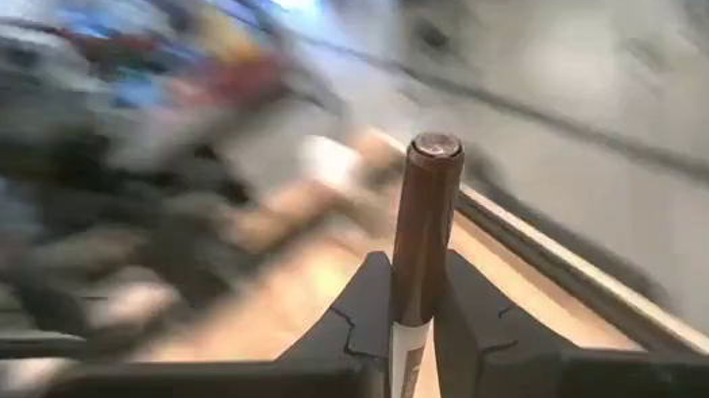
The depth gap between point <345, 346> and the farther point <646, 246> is 1.3 meters.
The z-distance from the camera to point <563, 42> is 2.6 meters.
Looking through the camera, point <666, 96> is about 1.8 meters away.
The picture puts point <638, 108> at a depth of 1.9 meters.
